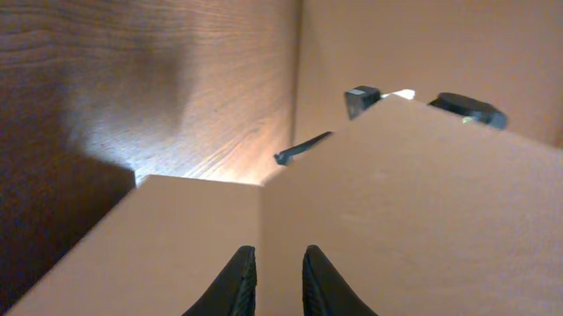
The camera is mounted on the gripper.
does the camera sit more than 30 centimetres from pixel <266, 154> yes
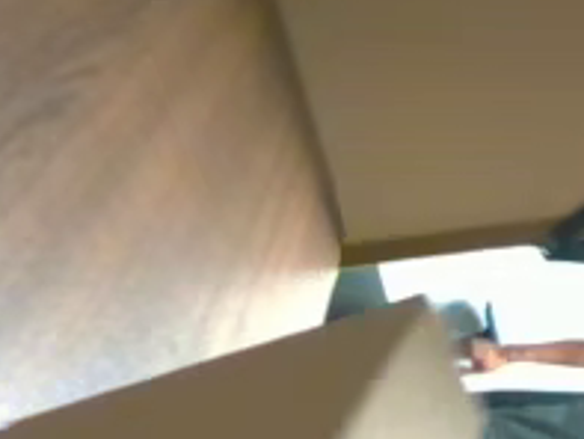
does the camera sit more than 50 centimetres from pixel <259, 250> yes
